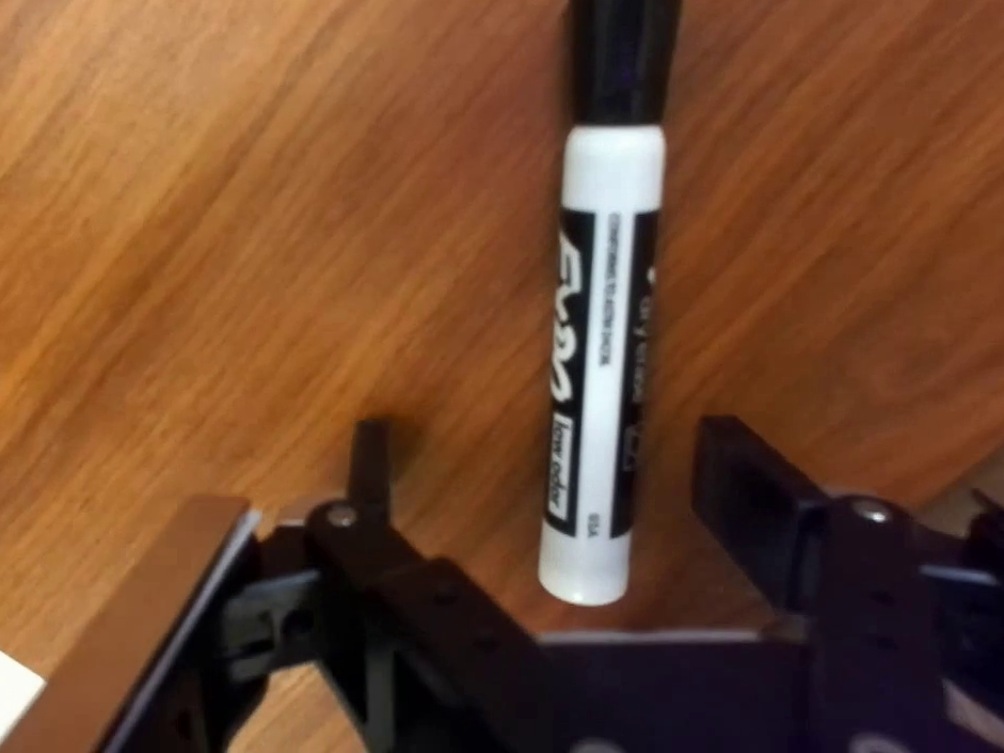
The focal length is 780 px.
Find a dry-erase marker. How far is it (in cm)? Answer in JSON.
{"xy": [593, 241], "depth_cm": 13.4}
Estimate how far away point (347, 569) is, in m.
0.10
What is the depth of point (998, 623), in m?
0.11
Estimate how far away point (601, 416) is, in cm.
14.4
